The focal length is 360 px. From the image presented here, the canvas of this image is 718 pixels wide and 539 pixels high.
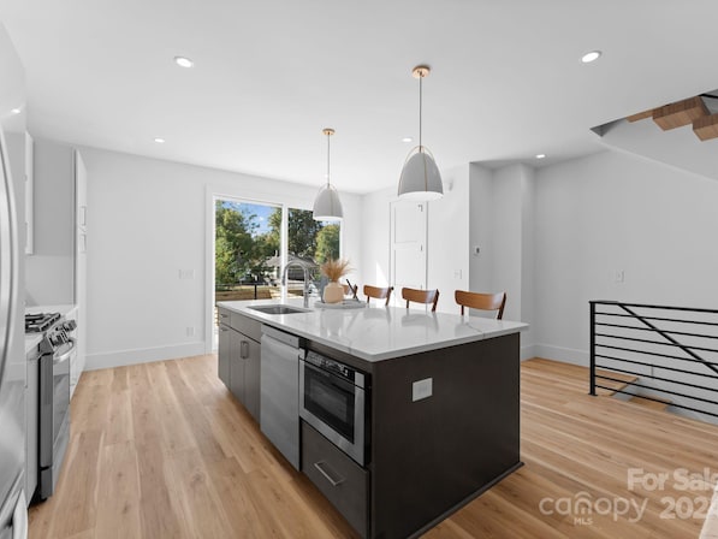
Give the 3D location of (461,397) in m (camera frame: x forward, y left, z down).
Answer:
(1.71, -0.49, 0.62)

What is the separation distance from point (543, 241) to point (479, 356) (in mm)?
3392

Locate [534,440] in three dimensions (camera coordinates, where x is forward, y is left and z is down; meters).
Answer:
(2.35, -1.17, 1.14)

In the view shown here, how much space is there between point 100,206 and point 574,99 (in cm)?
476

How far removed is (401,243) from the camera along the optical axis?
17.9 ft

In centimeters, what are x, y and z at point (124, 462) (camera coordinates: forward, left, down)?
(215, 138, 114)

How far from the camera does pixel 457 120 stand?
317 centimetres

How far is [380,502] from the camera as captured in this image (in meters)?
1.41

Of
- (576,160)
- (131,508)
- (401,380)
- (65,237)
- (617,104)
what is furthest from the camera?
(576,160)

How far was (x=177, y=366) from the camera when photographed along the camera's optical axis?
13.5 ft

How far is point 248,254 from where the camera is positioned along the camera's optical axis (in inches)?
202

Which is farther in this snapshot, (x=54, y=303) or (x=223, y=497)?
(x=54, y=303)

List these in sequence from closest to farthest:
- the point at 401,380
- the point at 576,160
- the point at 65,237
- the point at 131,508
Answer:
the point at 401,380
the point at 131,508
the point at 65,237
the point at 576,160

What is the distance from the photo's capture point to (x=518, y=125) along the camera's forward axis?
327 centimetres

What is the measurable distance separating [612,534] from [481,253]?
336 cm

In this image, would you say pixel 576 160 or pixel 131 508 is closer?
pixel 131 508

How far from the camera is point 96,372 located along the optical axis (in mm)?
3901

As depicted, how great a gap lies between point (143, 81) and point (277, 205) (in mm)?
2848

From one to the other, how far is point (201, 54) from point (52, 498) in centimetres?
258

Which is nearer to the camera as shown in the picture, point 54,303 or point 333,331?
point 333,331

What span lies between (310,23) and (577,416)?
324cm

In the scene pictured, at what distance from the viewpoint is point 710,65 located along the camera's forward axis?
219cm

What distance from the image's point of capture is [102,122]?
10.8 feet
